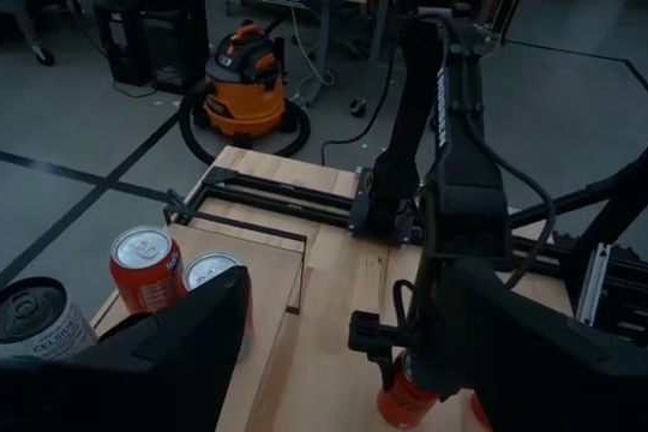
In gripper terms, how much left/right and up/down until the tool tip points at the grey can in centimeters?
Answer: 20.4cm to the left, 10.3cm down
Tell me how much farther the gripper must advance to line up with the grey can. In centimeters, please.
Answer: 12.9cm
